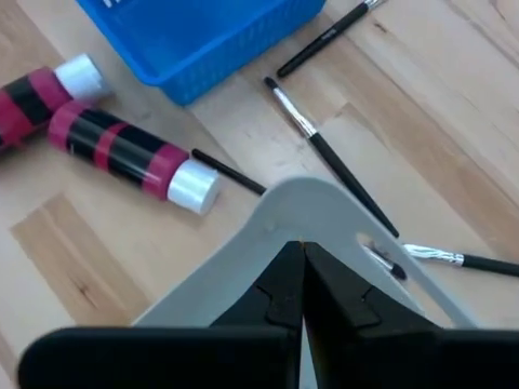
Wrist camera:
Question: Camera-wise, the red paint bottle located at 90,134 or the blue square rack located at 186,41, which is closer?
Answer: The red paint bottle

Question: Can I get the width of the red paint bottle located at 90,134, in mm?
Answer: 29 mm

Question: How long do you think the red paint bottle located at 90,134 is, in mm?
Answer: 102 mm

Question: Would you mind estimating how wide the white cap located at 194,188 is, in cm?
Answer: 2.6 cm

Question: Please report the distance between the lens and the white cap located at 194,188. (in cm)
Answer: 19.5 cm

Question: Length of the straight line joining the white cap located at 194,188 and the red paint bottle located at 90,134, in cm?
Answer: 6.6 cm

